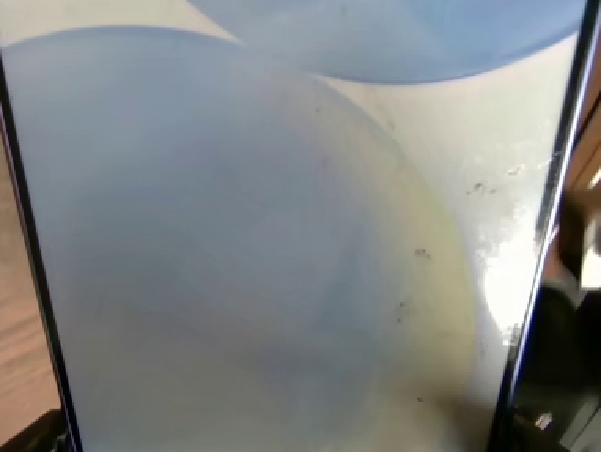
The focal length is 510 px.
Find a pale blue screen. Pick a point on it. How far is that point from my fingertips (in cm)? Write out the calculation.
Where the fingertips would meet: pixel (257, 440), depth: about 9.5 cm
Pale blue screen: pixel (261, 274), depth: about 7.6 cm
Forward = object depth - fingertip depth = 7.6 - 9.5 = -1.9 cm
Right of the fingertips: about 0.1 cm
Down from the fingertips: about -3.1 cm
Total distance = sqrt(forward^2 + right^2 + down^2) = sqrt((-1.9)^2 + 0.1^2 + (-3.1)^2) = 3.6 cm
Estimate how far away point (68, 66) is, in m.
0.065
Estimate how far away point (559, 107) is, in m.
0.064
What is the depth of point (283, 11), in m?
0.061
